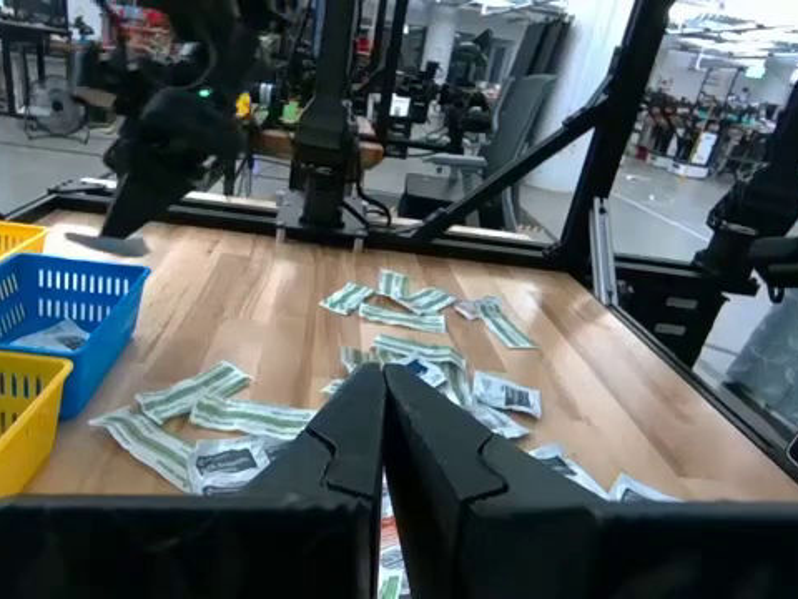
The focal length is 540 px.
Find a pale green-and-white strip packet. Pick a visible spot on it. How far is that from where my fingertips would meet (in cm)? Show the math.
Where the fingertips would meet: at (382, 399), depth ~ 11.0 cm
Pale green-and-white strip packet: at (165, 405), depth ~ 37.8 cm
Forward = object depth - fingertip depth = 37.8 - 11.0 = 26.8 cm
Right of the fingertips ~ -12.8 cm
Down from the fingertips ~ 5.1 cm
Total distance = sqrt(forward**2 + right**2 + down**2) = sqrt(26.8**2 + (-12.8)**2 + 5.1**2) = 30.1 cm
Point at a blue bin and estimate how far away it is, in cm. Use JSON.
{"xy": [39, 290], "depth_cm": 45.2}
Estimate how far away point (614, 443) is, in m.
0.406
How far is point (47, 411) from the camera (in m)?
0.292
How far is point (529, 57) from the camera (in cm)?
389.9
